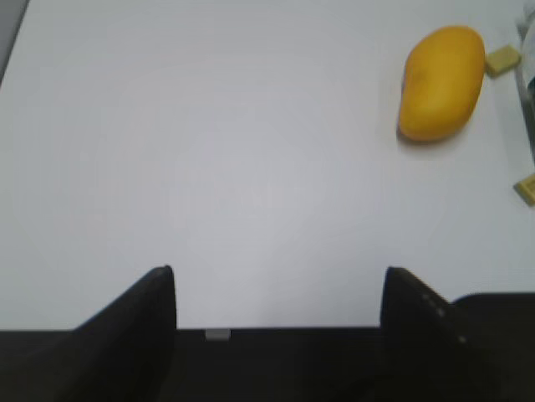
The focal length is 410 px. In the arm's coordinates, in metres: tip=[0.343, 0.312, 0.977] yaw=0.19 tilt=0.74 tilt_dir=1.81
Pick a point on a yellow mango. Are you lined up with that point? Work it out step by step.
Yellow mango: pixel (440, 81)
Spot straight below the gripper: (282, 328)
Gap right in the image ≈ 0.129 m
Gap up in the image ≈ 0.187 m
Image right, in the arm's axes = (cos(yaw), sin(yaw)) = (cos(0.19), sin(0.19)) = (0.982, 0.189)
Image up, in the arm's axes = (-sin(yaw), cos(yaw)) = (-0.189, 0.982)
Move = gap right · image right + gap up · image up = 0.129 · (0.982, 0.189) + 0.187 · (-0.189, 0.982) = (0.091, 0.208) m
New position = tip + move = (0.343, 0.312) + (0.091, 0.208) = (0.434, 0.520) m
Distance to move = √(0.091² + 0.208²) = 0.227 m
Lined up (within 0.02 m)? 0.227 ≥ 0.02, so no
